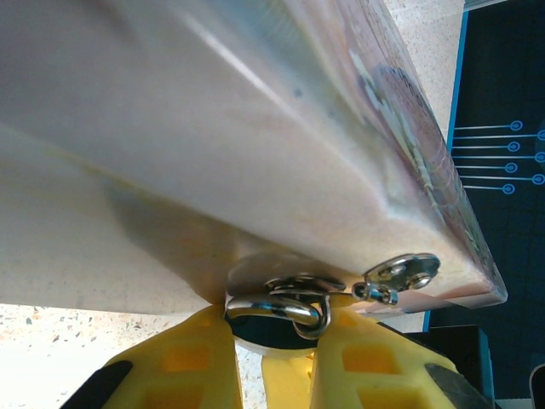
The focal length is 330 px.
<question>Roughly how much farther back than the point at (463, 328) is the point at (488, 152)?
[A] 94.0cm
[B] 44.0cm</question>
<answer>B</answer>
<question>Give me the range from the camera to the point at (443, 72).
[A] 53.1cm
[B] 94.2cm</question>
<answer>A</answer>
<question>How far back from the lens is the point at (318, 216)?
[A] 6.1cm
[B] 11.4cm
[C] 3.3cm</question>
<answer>A</answer>
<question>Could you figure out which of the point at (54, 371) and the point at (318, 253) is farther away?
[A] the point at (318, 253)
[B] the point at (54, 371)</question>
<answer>B</answer>
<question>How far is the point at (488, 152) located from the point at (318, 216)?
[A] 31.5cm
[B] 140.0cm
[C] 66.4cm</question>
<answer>C</answer>
